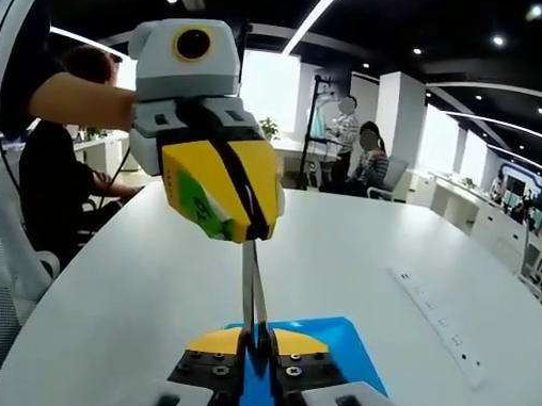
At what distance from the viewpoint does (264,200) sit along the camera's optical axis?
0.08m

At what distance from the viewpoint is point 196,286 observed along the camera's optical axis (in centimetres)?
27.6

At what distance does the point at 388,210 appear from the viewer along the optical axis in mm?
736

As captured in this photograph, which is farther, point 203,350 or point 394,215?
point 394,215

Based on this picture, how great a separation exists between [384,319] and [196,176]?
0.31m

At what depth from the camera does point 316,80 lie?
1.74 metres

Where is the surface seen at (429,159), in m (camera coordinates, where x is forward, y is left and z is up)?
(4.040, -3.496, 1.069)

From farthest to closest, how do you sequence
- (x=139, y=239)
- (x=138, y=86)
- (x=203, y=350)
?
(x=139, y=239), (x=138, y=86), (x=203, y=350)

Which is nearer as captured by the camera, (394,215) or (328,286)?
(328,286)

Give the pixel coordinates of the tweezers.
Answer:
[253, 276]

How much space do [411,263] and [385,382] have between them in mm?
305

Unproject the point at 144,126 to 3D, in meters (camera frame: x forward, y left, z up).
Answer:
(0.101, 0.065, 0.042)

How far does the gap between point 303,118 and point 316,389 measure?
4.47m

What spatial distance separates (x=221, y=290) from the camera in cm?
27.8

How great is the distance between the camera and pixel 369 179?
2.02 metres

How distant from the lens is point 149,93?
0.417 feet

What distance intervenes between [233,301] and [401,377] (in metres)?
0.23

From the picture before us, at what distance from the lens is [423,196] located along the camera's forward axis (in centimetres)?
260.6
